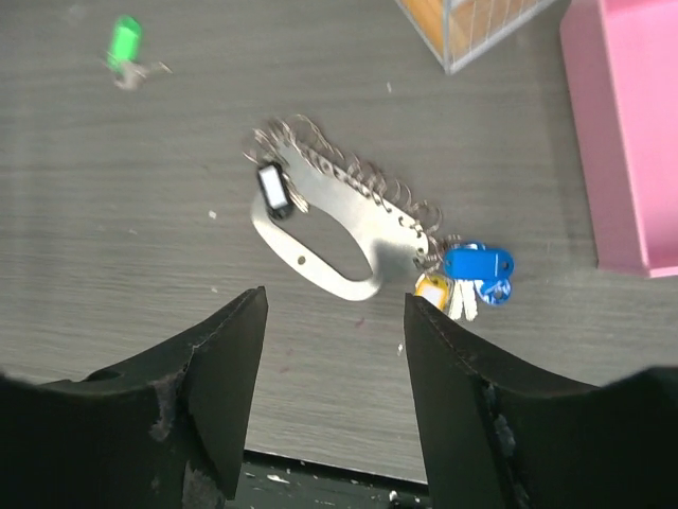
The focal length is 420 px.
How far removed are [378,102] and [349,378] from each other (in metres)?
0.208

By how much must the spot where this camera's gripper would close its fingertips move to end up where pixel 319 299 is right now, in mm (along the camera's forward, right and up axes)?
(171, -14, -17)

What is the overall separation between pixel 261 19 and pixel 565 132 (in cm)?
24.8

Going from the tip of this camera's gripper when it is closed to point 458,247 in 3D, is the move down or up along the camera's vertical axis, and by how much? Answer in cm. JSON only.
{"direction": "up", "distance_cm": 2.2}

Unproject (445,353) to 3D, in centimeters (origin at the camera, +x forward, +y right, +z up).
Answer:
(9.3, 2.3, -2.2)

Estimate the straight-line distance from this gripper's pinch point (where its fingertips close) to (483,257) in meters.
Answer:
0.163

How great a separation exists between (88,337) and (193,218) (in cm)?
15.3

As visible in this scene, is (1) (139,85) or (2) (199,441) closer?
(2) (199,441)

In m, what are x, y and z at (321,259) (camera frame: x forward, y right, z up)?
(0.319, -0.015, -0.004)

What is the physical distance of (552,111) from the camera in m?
0.278

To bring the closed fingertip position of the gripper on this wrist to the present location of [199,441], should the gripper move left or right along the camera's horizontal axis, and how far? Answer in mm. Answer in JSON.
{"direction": "left", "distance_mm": 26}

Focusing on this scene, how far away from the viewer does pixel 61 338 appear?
38.4 centimetres

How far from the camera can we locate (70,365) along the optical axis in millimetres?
381

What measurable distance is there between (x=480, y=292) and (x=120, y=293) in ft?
0.997

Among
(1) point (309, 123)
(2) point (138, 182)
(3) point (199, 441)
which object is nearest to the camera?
(3) point (199, 441)

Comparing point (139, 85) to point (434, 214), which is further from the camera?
point (139, 85)

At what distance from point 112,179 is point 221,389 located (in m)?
0.338

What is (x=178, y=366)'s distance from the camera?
81 millimetres

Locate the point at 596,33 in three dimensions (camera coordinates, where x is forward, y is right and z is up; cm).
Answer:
(21.6, 13.5, 11.6)

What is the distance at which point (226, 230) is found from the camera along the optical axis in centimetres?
34.1

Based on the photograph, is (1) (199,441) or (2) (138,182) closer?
(1) (199,441)

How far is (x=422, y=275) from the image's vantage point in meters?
0.300

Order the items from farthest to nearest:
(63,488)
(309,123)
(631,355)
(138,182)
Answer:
(138,182) > (309,123) > (631,355) > (63,488)

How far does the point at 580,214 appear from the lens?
274mm

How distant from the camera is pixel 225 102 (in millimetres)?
342

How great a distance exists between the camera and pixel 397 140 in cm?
30.5

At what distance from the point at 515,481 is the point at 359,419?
26.4 cm
